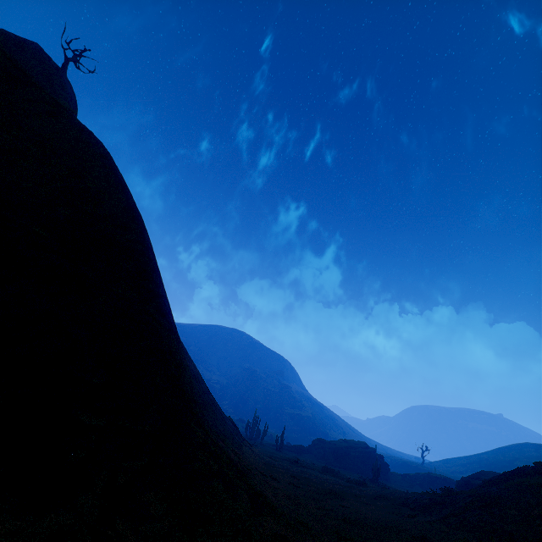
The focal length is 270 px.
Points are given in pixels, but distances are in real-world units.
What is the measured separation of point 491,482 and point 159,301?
25.4 meters

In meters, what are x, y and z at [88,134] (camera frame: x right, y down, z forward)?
(-7.89, -5.91, 11.71)

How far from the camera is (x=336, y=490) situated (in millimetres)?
18938

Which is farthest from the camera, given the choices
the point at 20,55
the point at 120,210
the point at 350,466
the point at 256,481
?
the point at 350,466

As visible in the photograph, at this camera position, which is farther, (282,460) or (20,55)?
(282,460)

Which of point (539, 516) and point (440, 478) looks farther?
point (440, 478)

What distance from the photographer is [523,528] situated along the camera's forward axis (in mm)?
9820

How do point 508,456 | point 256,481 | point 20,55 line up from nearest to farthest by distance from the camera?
point 256,481, point 20,55, point 508,456

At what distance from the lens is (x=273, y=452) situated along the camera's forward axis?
37.8 metres

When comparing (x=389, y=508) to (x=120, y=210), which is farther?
(x=389, y=508)

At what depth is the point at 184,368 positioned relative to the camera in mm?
9352

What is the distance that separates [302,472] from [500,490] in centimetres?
1574

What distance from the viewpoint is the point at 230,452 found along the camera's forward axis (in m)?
12.7

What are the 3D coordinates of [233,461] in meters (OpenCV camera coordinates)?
(-1.22, 6.20, 8.80)

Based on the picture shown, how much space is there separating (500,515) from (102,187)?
821 inches

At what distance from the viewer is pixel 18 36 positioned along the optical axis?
16.5m

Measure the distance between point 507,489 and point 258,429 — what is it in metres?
49.5

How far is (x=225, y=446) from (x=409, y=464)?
87.1 metres

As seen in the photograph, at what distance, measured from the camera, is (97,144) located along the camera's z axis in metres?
11.7

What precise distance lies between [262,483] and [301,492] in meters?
5.19

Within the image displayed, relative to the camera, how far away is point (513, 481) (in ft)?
45.4

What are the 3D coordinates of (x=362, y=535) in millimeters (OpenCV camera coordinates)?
(3338, 9613, 9844)

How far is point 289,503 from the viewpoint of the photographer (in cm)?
1068
